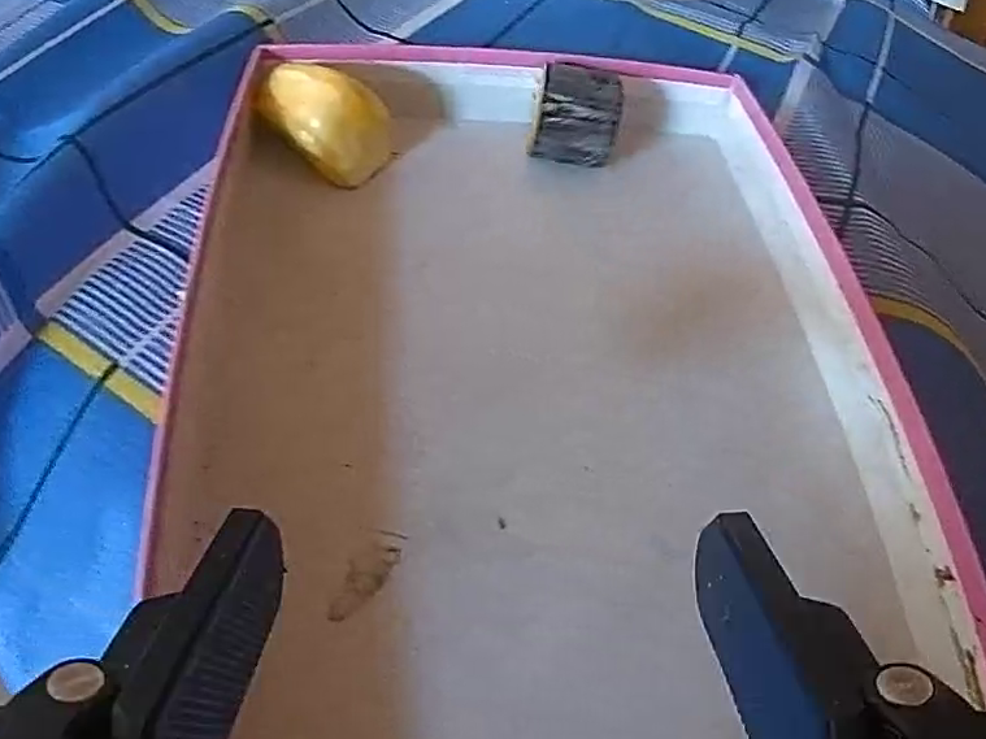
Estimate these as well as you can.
Question: With the camera held level facing south, which way from centre lies the pale peeled fruit at (x=315, y=107), east or west?
Answer: east

Question: After a pan to centre the pale peeled fruit at (x=315, y=107) that goes twice as far as needed, on which side of centre does the pale peeled fruit at (x=315, y=107) end up, left or right?
Answer: right

